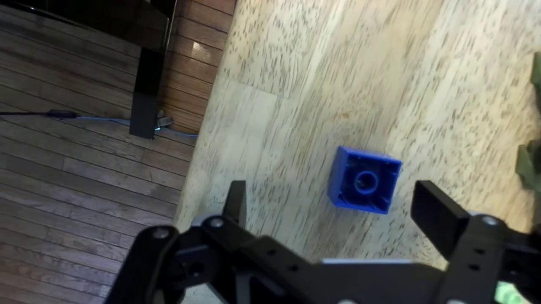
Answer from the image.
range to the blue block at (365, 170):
17.2 cm
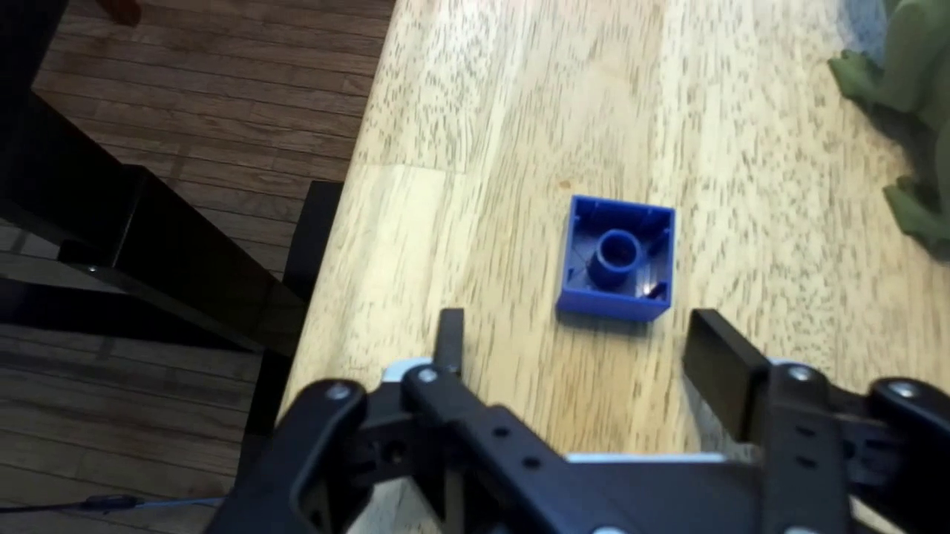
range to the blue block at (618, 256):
17.0 cm
